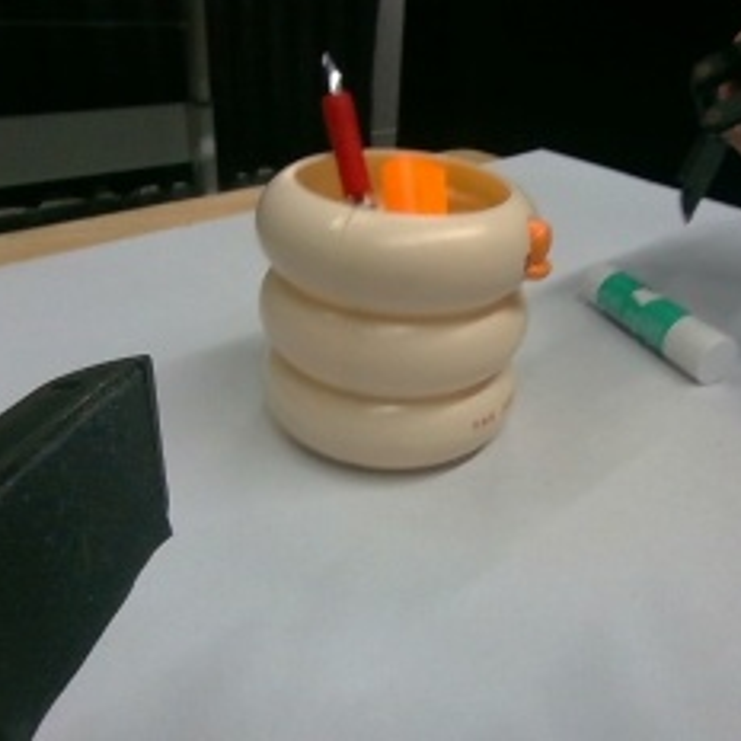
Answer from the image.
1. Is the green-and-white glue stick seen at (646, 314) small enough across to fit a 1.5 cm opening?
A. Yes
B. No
B. No
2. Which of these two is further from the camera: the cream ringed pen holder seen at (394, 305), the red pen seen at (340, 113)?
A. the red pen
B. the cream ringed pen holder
A. the red pen
